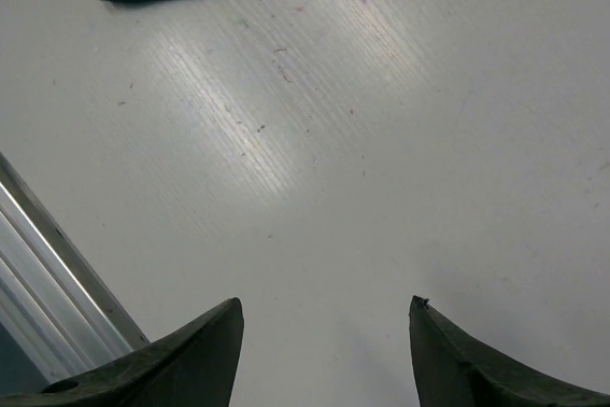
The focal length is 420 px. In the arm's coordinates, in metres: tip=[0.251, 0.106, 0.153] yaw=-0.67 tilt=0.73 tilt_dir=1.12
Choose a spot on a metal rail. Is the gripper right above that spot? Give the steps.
Metal rail: at (51, 269)
Going straight down, the gripper lands at: (374, 248)
Error right in the image ≈ -0.263 m
Error up in the image ≈ -0.024 m
Image right, in the arm's axes = (cos(yaw), sin(yaw)) = (cos(-0.67), sin(-0.67)) = (0.784, -0.621)
Image up, in the arm's axes = (-sin(yaw), cos(yaw)) = (0.621, 0.784)
Move = error right × image right + error up × image up = -0.263 × (0.784, -0.621) + (-0.024) × (0.621, 0.784) = (-0.221, 0.145) m
Goal = tip + move = (0.251, 0.106) + (-0.221, 0.145) = (0.030, 0.251) m
Length of the move = √((-0.221)² + 0.145²) = 0.264 m
Lined up (within 0.02 m)? 0.264 ≥ 0.02, so no
